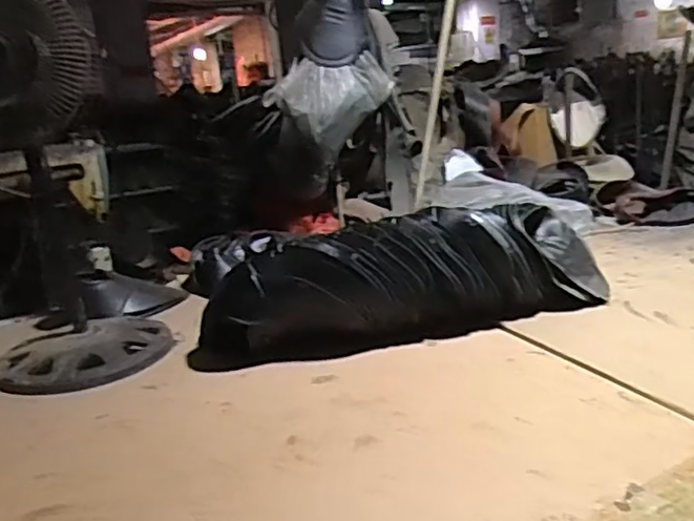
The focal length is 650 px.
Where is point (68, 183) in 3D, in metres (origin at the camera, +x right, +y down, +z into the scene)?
(-0.598, -0.166, 1.427)

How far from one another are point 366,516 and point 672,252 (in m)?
1.09

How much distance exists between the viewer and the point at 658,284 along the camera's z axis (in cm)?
128.4

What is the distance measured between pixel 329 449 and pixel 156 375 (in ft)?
1.25

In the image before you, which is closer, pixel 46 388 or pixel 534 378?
pixel 534 378

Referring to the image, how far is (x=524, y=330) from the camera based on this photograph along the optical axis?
1.14 meters

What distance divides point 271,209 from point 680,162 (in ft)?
5.10

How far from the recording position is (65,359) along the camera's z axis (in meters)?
1.12

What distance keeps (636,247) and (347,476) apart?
1.04 meters

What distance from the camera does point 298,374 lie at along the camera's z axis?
3.486 feet

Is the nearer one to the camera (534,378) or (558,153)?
(534,378)

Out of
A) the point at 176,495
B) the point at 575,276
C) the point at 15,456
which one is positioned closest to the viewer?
the point at 176,495

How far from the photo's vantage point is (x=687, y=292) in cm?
122.9

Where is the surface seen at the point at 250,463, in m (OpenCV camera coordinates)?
(-0.120, 0.254, 0.819)

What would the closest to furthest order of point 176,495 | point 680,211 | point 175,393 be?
point 176,495
point 175,393
point 680,211

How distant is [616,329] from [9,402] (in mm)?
991

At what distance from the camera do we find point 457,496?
72.0cm

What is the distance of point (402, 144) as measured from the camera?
1.79 meters

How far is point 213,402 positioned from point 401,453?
1.031 feet

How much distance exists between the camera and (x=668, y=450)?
76.3 cm

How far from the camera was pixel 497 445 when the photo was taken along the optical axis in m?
0.80

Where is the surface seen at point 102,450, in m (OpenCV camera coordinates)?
(-0.315, 0.245, 0.853)

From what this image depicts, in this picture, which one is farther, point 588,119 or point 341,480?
point 588,119
